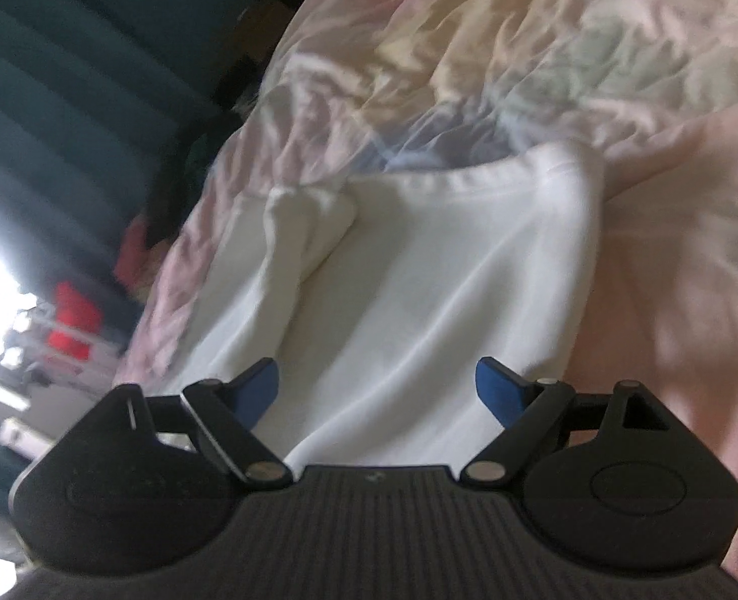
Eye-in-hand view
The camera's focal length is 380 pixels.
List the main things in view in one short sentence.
There is a white cloth item on a pastel quilted cover, dark blue-green hanging fabric, some red items at the left, and a black gripper with blue pads.
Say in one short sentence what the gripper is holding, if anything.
The gripper isn't holding anything.
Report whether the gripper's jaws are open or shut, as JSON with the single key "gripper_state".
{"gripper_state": "open"}
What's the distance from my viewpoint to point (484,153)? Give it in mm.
Depth: 267 mm.
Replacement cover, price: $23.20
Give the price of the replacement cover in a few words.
$23.20
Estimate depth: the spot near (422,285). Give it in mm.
It's 241 mm away.
